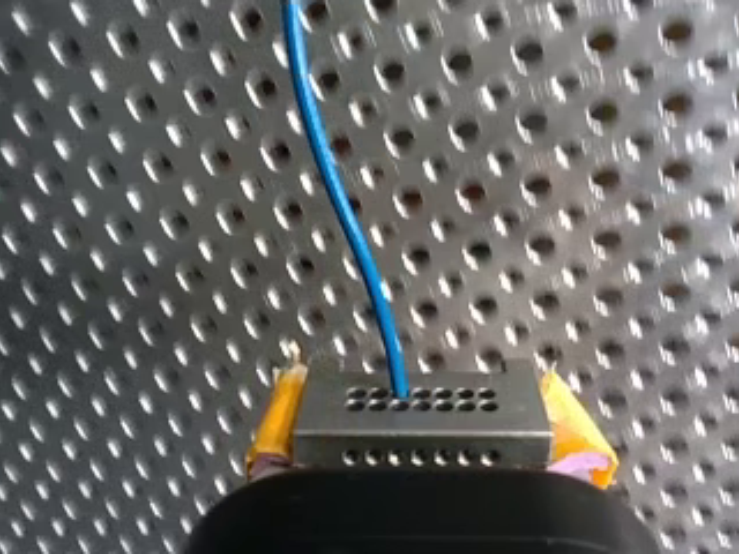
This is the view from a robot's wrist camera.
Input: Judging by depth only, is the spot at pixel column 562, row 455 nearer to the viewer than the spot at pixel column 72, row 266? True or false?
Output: true
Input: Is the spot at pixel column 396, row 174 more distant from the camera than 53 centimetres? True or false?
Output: false
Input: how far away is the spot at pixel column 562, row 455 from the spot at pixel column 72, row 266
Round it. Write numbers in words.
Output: twenty centimetres
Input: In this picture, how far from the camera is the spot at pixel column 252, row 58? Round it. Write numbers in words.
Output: twenty-one centimetres
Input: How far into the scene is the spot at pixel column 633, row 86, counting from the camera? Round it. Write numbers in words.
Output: twenty centimetres
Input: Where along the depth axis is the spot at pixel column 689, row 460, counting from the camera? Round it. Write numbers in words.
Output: twenty-four centimetres
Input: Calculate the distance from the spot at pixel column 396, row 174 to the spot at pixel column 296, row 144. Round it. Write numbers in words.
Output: three centimetres
